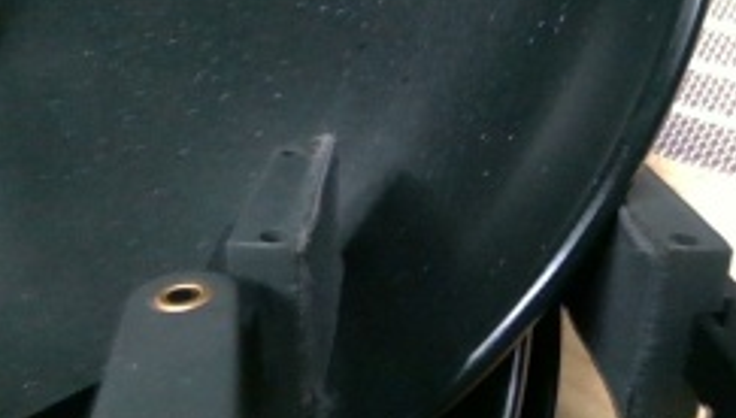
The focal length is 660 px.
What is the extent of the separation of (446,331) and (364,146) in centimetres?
4.2

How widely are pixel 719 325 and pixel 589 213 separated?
0.02 metres

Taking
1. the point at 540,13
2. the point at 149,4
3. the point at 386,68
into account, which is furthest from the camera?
the point at 149,4

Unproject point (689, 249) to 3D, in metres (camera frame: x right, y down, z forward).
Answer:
(0.033, 0.004, 0.066)

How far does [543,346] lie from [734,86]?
0.287ft

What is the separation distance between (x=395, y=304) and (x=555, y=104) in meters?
0.04

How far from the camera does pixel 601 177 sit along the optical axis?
0.251 feet

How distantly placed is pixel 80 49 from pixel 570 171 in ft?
0.48

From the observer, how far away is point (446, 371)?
7.9 centimetres

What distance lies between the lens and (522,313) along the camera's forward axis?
77 millimetres

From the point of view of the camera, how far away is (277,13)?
6.00 inches

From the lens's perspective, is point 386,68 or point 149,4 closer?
point 386,68

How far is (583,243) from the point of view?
3.01 inches

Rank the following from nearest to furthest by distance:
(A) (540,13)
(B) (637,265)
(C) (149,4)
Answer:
(B) (637,265)
(A) (540,13)
(C) (149,4)

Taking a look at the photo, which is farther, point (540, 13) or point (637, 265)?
point (540, 13)

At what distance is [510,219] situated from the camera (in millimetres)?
85

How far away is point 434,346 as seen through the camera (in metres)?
0.08

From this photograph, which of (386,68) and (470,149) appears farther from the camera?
(386,68)

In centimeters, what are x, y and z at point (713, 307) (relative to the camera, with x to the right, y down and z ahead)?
(3.6, 1.0, 6.8)

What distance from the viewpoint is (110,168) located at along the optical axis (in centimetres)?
15.9

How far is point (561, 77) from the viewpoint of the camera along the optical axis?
3.44 inches

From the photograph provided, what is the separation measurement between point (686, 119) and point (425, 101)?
69 millimetres

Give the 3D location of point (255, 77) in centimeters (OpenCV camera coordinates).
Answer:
(-2.5, -3.0, 14.8)
